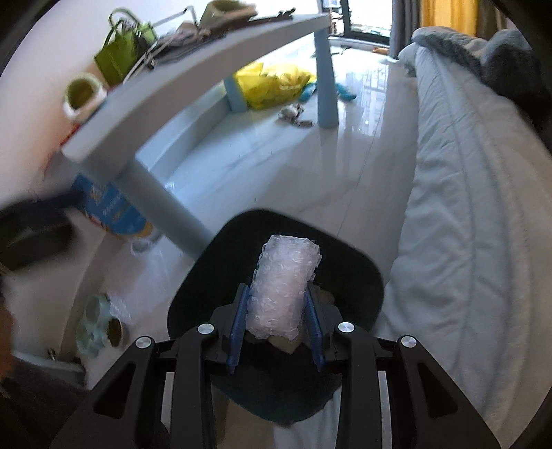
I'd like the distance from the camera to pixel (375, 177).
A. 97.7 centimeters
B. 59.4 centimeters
B
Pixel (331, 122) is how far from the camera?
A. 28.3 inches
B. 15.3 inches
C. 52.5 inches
A
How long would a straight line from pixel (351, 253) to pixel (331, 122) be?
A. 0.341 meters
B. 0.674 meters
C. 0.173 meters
B
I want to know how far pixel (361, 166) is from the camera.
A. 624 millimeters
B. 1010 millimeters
A
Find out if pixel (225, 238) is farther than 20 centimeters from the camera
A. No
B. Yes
B
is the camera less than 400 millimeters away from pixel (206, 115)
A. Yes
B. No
B
